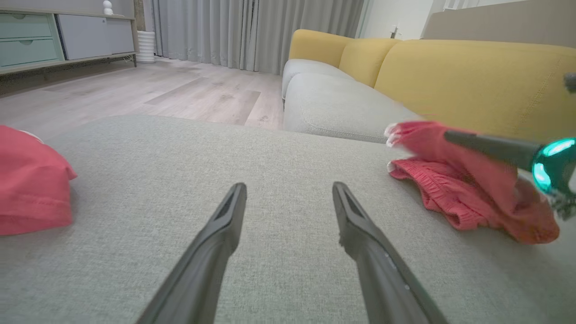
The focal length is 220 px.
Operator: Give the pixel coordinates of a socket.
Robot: not in view
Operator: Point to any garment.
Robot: <449, 197>
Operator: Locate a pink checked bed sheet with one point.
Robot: not found
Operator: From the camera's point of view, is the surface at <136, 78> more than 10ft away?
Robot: no
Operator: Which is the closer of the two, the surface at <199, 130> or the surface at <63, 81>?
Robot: surface at <199, 130>
